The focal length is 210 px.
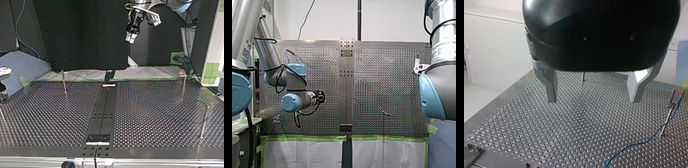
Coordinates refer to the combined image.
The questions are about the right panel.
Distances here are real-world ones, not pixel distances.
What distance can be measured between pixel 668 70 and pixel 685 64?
0.178 metres

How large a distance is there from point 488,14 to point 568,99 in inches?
49.89

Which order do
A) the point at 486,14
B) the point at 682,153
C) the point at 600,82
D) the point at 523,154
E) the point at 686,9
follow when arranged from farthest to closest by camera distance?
the point at 486,14
the point at 686,9
the point at 600,82
the point at 682,153
the point at 523,154

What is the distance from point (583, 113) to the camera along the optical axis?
0.746m

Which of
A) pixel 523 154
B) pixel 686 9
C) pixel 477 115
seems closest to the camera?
pixel 523 154

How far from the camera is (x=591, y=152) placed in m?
0.592

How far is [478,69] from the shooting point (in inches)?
78.57

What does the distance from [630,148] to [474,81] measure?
1.862 meters

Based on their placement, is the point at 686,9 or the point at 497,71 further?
the point at 497,71

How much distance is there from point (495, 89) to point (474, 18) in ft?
2.144

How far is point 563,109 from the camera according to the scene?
2.481ft

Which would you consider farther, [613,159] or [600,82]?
[600,82]

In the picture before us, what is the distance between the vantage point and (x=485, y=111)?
707 mm

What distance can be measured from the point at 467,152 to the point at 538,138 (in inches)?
7.29

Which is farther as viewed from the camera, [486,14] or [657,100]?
[486,14]

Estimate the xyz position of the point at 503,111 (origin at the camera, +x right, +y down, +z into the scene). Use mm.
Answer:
(-243, 93, 714)

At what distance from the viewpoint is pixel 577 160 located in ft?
1.836

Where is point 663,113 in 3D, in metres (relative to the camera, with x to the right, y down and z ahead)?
(0.326, 0.111, 0.793)

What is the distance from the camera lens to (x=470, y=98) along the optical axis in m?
1.931

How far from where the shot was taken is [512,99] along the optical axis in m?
0.782

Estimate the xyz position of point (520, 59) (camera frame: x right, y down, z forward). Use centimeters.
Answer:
(-46.7, -20.2, 179.7)

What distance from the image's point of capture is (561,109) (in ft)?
2.479

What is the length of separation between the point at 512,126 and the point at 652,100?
1.822 ft
